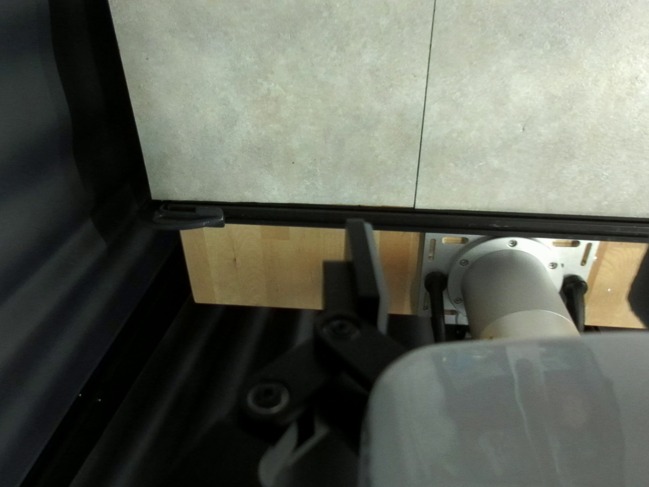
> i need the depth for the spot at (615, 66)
Approximately 44.5 cm.
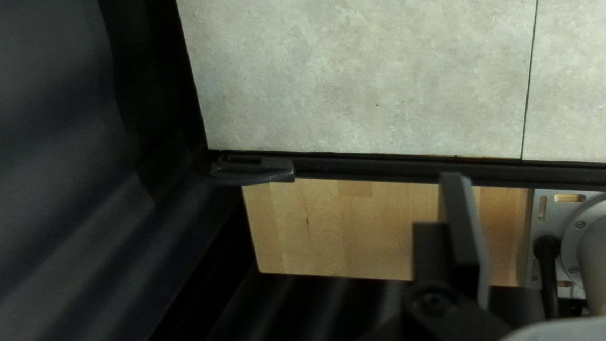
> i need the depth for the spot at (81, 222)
Approximately 68.7 cm.
